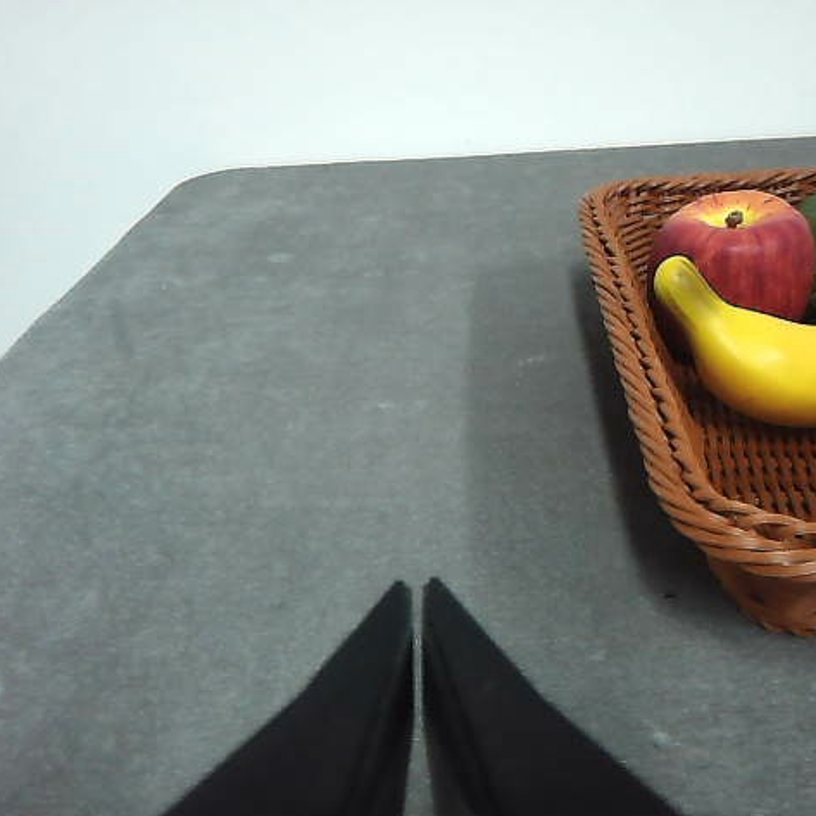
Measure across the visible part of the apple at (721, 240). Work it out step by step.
True span ≈ 6.4 cm
Opposite edges: (664, 225), (815, 266)
Span in the image = sqrt((815 - 664)^2 + (266 - 225)^2) = 156 px
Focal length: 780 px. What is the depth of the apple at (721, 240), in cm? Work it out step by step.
Distance = focal length * true span / span in the image = 780 * 6.4 / 156 = 32.0 cm
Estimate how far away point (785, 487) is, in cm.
29.5
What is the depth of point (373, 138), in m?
0.699
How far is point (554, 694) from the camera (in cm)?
23.9
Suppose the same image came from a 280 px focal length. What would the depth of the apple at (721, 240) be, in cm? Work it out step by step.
Distance = focal length * true span / span in the image = 280 * 6.4 / 156 = 11.5 cm
